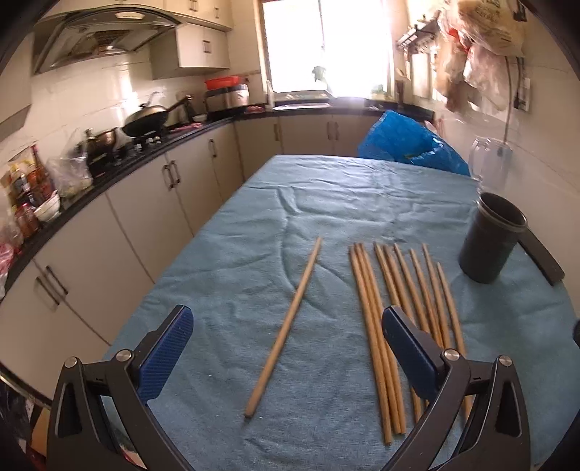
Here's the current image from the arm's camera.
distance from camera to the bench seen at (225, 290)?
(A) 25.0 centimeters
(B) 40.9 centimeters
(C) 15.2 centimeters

A

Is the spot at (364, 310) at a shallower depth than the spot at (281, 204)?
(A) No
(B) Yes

B

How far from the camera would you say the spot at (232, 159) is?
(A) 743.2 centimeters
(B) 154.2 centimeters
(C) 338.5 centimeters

B

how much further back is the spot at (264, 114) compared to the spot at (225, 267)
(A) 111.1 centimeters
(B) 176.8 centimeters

A

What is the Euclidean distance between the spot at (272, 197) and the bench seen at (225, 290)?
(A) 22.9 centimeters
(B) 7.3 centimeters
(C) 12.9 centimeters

A

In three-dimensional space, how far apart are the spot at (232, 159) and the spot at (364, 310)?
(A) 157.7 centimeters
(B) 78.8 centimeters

A

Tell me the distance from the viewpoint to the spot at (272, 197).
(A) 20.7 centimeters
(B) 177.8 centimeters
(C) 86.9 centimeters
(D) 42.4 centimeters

D

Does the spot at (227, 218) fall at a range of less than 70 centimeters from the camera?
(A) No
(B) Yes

B

